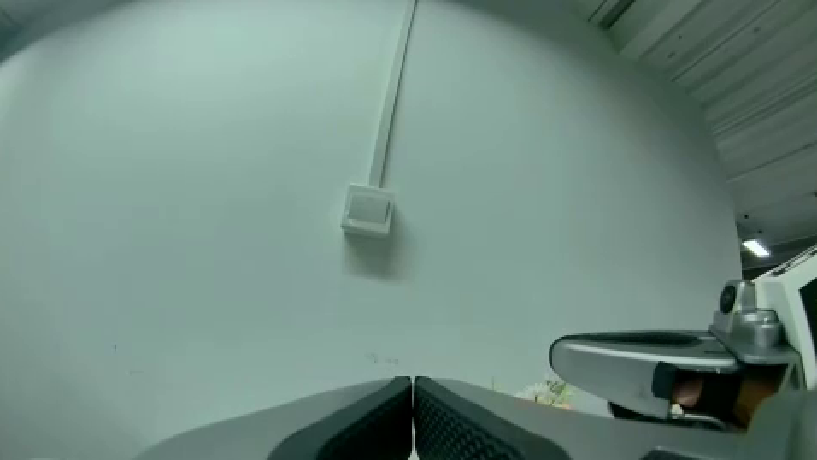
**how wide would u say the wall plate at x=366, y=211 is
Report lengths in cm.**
8.4 cm

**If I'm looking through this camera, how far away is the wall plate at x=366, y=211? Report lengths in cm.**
44.7 cm

